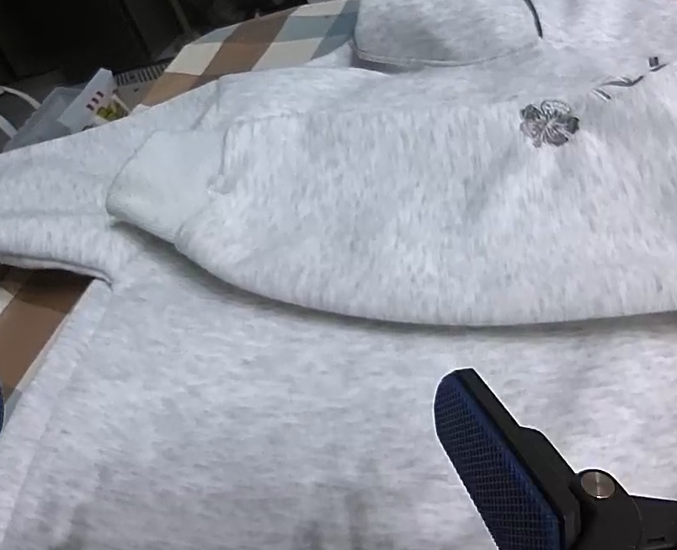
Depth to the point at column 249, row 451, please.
20.9 centimetres.
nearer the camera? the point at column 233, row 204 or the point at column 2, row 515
The point at column 2, row 515.
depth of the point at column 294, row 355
24.2 centimetres.
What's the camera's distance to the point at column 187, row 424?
21.9 centimetres.
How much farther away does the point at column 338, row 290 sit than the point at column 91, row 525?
6.2 centimetres.
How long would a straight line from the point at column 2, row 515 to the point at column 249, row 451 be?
12.4 centimetres.
